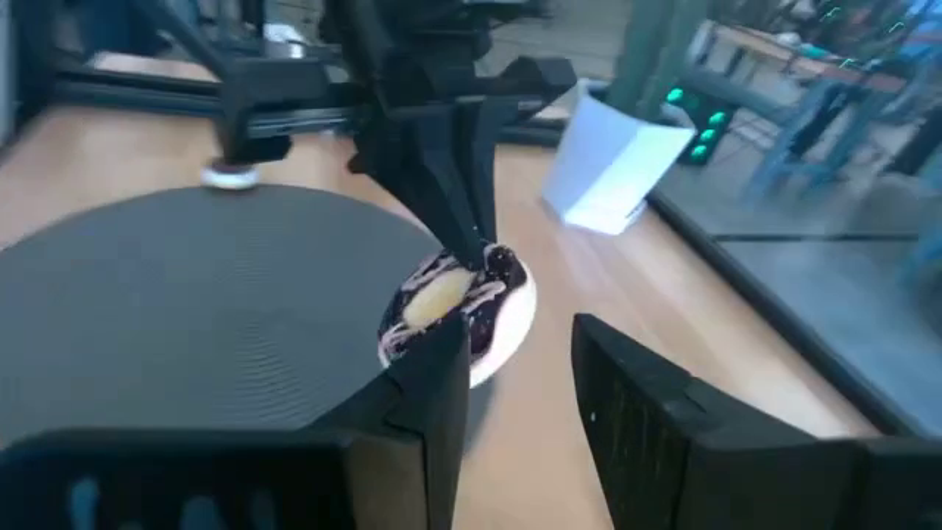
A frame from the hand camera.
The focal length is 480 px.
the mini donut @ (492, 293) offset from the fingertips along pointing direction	9.8 centimetres
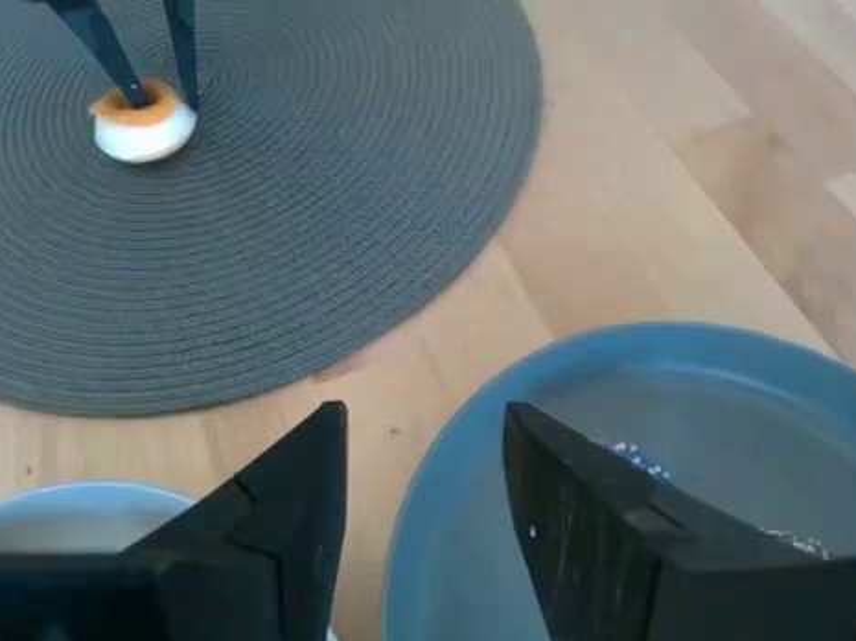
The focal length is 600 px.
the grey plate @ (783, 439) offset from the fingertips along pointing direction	8.3 centimetres
